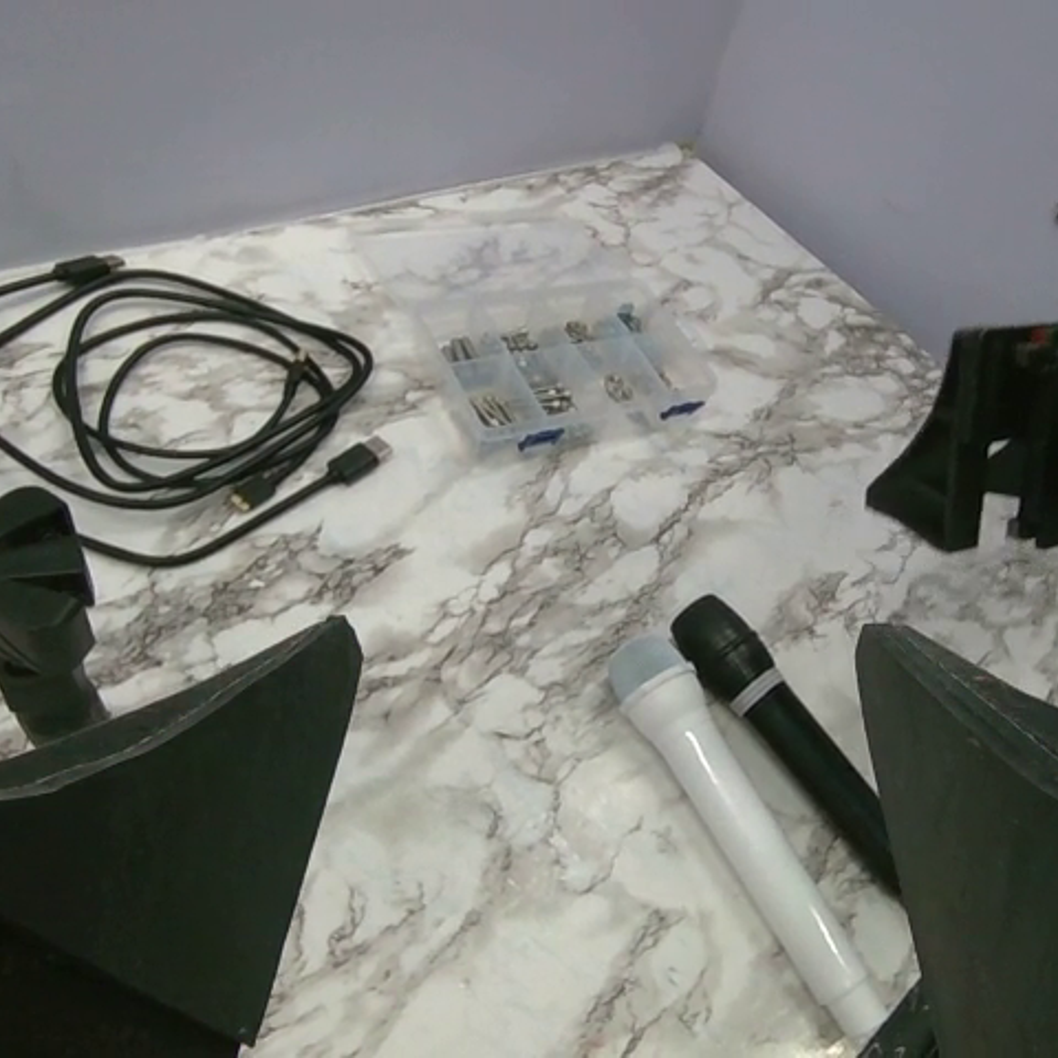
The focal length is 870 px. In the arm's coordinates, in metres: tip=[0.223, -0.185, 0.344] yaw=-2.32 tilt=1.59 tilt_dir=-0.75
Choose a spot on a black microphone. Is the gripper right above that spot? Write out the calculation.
Black microphone: at (728, 655)
Spot straight below the gripper: (444, 1036)
Offset right in the picture ≈ 0.132 m
Offset up in the picture ≈ 0.198 m
Picture right, in the arm's axes = (cos(yaw), sin(yaw)) = (cos(-2.32), sin(-2.32)) = (-0.681, -0.732)
Picture up, in the arm's axes = (-sin(yaw), cos(yaw)) = (0.732, -0.681)
Move = offset right * picture right + offset up * picture up = 0.132 * (-0.681, -0.732) + 0.198 * (0.732, -0.681) = (0.055, -0.231) m
Target = tip + move = (0.223, -0.185) + (0.055, -0.231) = (0.278, -0.416) m
Distance to move = sqrt(0.055^2 + (-0.231)^2) = 0.237 m
Lined up (within 0.02 m)? 0.237 >= 0.02, so no
